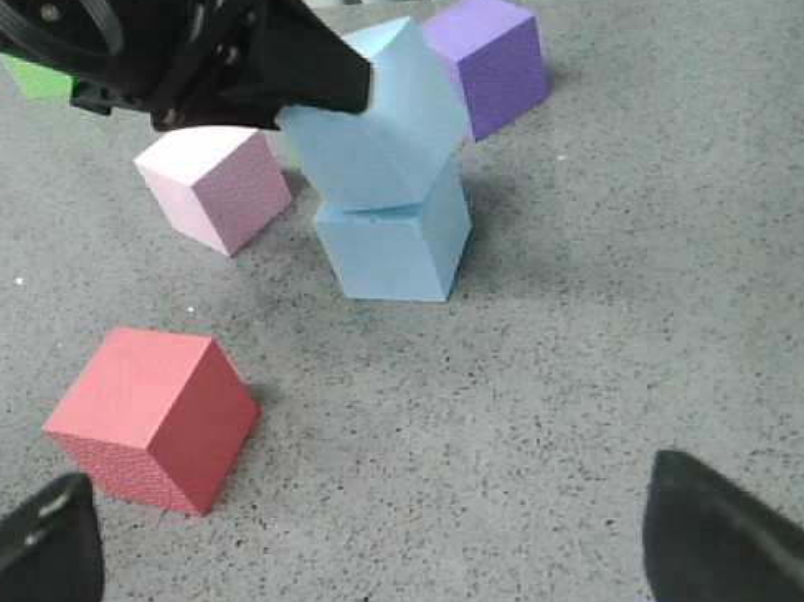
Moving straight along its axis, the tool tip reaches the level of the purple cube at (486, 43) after 41.1 cm.
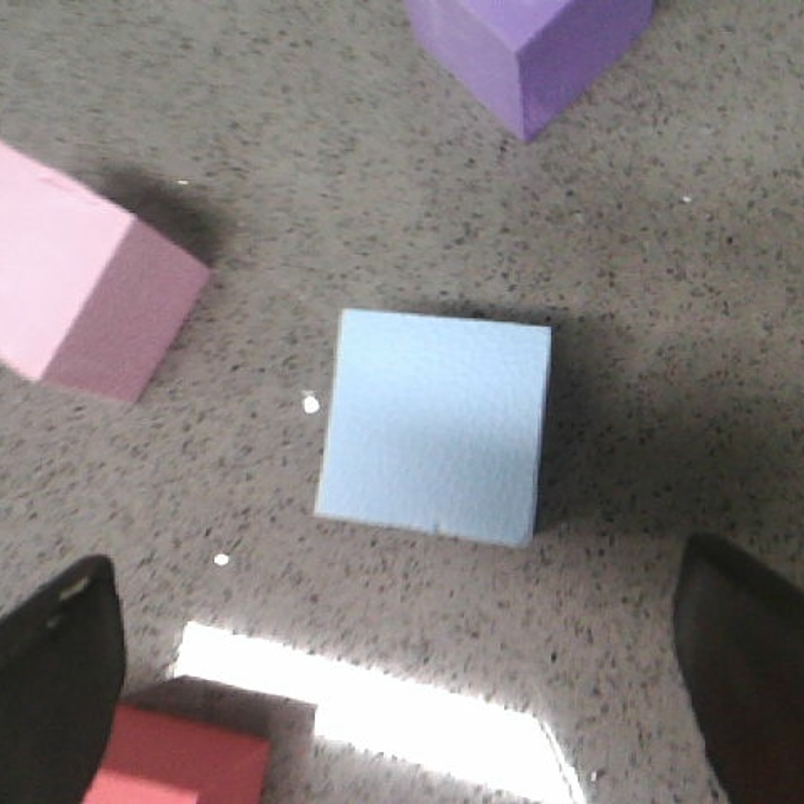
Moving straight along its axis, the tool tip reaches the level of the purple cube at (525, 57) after 16.3 cm.
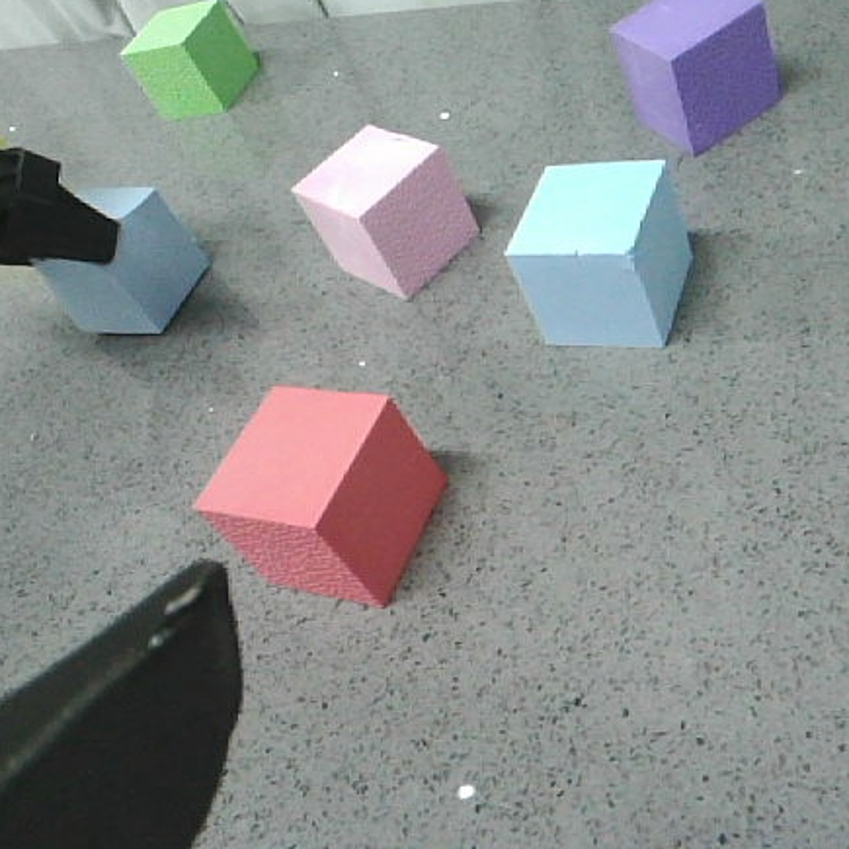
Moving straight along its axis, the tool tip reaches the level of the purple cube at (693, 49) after 40.8 cm.
